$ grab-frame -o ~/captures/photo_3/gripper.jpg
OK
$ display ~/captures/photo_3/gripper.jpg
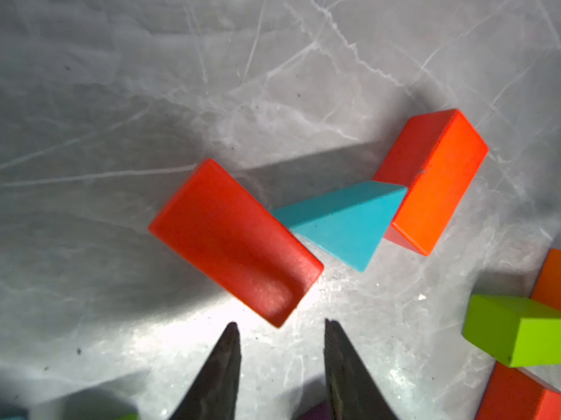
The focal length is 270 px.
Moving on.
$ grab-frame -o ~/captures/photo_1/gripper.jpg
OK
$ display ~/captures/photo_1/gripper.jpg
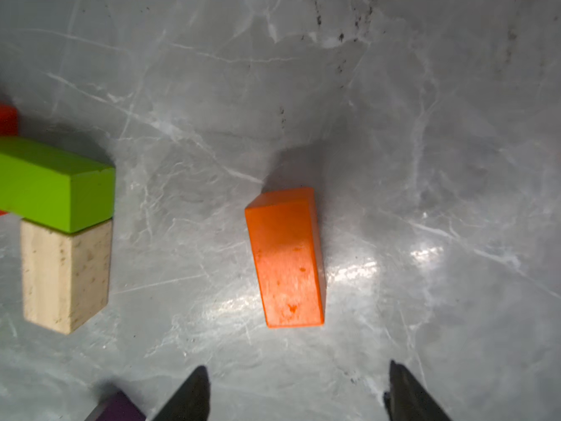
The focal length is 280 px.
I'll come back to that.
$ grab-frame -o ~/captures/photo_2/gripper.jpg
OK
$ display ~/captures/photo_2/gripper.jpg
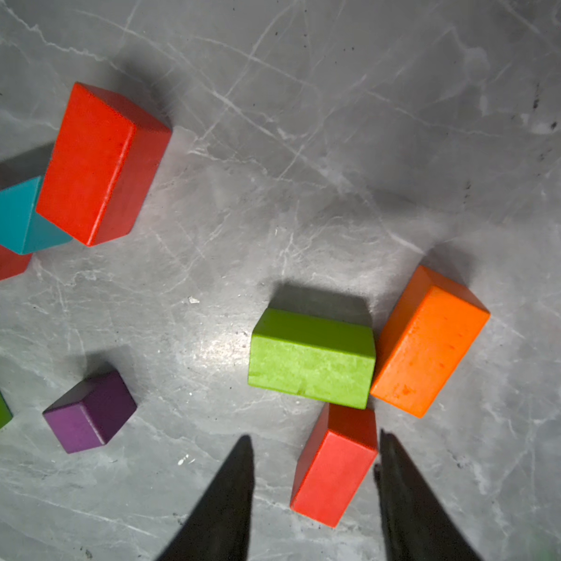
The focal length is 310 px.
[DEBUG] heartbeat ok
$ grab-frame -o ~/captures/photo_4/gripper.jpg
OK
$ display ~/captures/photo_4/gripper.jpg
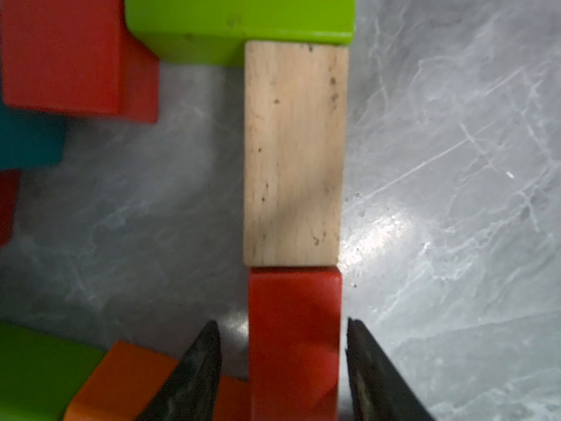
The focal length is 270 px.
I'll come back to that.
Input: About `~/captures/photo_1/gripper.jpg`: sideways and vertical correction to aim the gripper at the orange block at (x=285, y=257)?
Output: Left: 0.0 inches / up: 0.6 inches
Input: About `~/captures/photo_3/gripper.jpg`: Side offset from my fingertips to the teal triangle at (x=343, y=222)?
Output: Right: 0.8 inches
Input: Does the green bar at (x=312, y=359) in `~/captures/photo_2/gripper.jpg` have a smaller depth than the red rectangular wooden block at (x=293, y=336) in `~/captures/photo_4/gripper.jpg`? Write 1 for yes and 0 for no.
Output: 0
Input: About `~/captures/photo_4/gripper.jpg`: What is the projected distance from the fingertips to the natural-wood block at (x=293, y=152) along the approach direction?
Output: 0.4 inches
